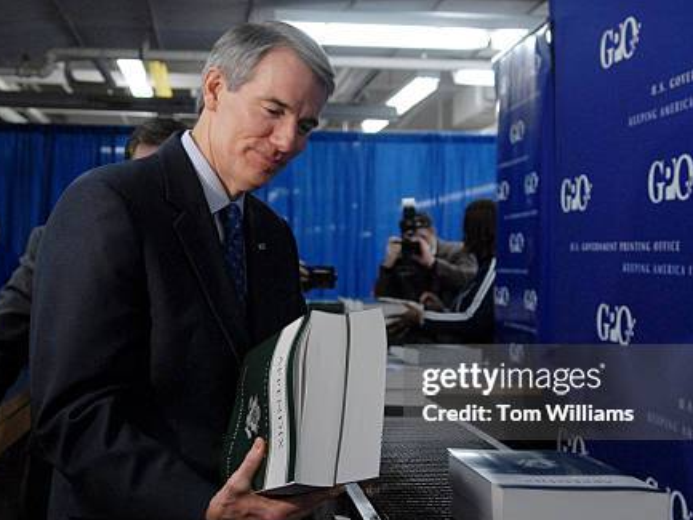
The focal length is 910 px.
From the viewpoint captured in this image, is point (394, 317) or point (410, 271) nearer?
point (394, 317)

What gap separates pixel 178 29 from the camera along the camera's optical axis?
6.22 metres

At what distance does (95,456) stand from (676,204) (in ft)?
3.86

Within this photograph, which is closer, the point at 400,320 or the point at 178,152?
the point at 178,152

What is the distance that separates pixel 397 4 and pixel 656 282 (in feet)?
12.8

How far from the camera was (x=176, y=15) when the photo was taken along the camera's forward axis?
584 cm

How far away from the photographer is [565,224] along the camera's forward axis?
221 centimetres

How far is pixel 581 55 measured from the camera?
217 centimetres

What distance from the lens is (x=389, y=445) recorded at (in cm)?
168

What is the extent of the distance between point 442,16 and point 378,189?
121 inches

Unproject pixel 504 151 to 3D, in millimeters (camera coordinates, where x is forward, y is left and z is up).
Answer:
(3616, -623, 428)

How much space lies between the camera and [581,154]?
213cm

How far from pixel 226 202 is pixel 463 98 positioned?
906 centimetres

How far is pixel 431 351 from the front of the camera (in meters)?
2.62

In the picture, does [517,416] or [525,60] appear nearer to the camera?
[517,416]

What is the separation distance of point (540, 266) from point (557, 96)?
89cm

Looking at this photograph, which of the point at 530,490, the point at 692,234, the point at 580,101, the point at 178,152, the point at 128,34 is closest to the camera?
the point at 530,490

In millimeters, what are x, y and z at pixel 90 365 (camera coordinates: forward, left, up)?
(1003, 286, -118)

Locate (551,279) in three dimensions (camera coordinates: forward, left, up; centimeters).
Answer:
(232, -52, -5)

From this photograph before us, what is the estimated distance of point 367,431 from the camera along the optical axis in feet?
3.04

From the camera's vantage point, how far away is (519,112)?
11.4ft

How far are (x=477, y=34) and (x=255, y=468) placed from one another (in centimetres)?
532

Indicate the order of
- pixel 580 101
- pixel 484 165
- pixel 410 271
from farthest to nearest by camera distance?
1. pixel 484 165
2. pixel 410 271
3. pixel 580 101
